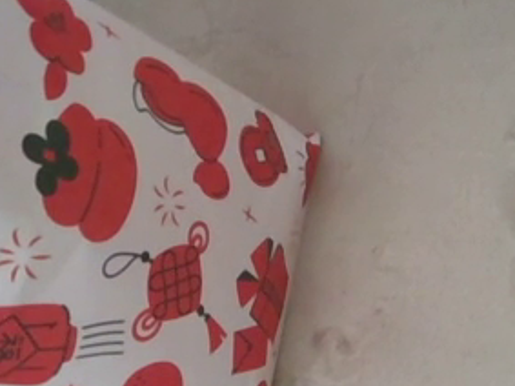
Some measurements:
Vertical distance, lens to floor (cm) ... 33
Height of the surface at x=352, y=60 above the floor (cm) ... 0
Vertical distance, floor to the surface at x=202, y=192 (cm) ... 11
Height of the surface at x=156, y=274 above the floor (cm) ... 13
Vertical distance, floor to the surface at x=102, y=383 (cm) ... 13
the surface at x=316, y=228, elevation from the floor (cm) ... 0
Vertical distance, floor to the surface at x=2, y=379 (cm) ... 18
